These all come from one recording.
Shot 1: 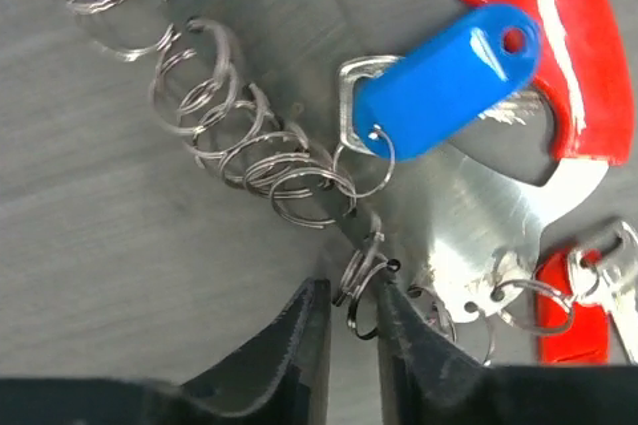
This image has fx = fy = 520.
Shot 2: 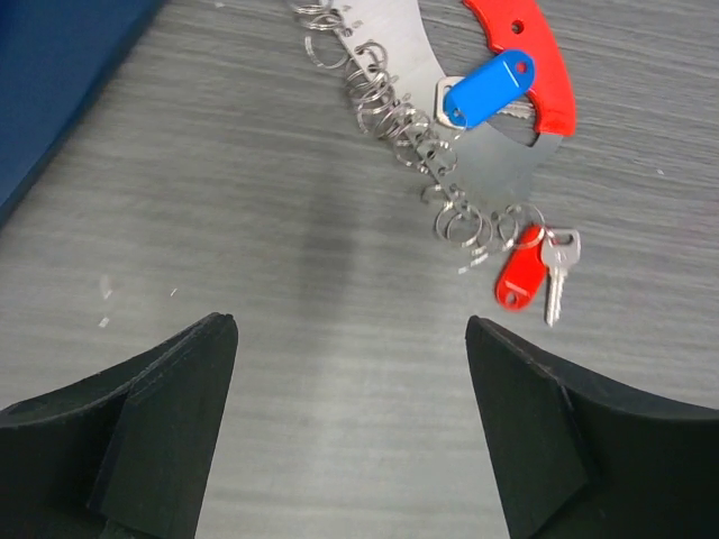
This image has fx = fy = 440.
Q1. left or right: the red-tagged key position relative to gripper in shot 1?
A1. right

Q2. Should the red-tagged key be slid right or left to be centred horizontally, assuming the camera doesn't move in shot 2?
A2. left

